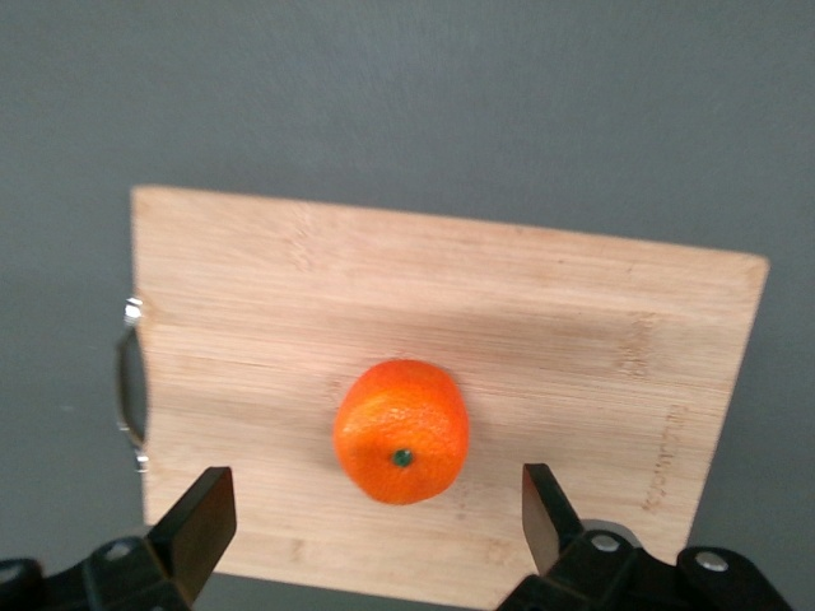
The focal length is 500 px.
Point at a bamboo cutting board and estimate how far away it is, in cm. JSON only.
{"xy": [592, 349], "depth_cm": 26.5}
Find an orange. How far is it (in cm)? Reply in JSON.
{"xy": [400, 425], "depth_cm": 22.1}
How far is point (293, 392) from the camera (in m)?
0.282
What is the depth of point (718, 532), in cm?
30.3
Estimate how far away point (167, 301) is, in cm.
27.3
